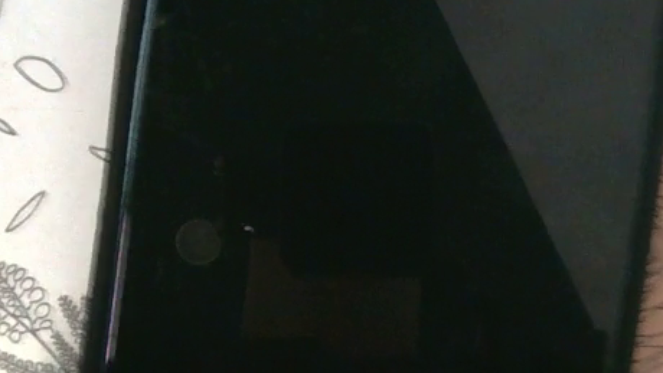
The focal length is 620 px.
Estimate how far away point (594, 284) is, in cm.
8.8
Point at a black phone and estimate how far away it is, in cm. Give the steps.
Pixel: (402, 23)
Opposite edges: (108, 176), (647, 245)
Size in the image = sqrt((647 - 108)^2 + (245 - 176)^2) = 543 px
Physical size ≈ 7.7 cm
Depth = focal length * physical size / size in the image = 620 * 7.7 / 543 = 8.8 cm
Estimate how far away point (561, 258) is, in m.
0.087
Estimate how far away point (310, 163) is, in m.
0.087
